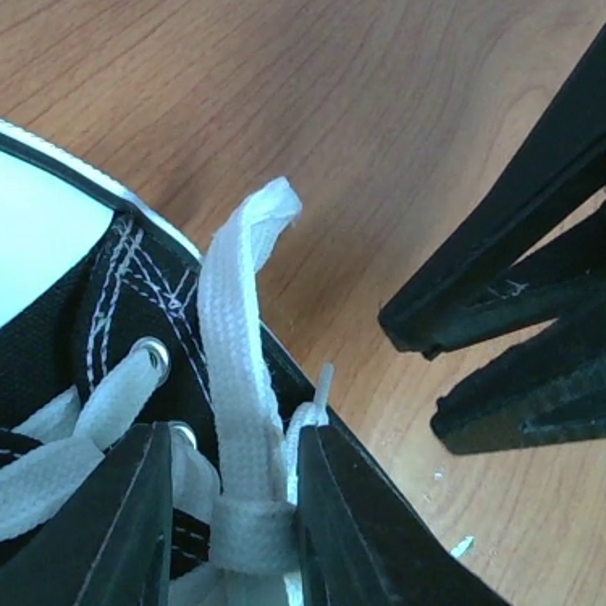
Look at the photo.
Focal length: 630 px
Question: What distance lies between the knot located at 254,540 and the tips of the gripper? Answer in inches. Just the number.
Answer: 0.4

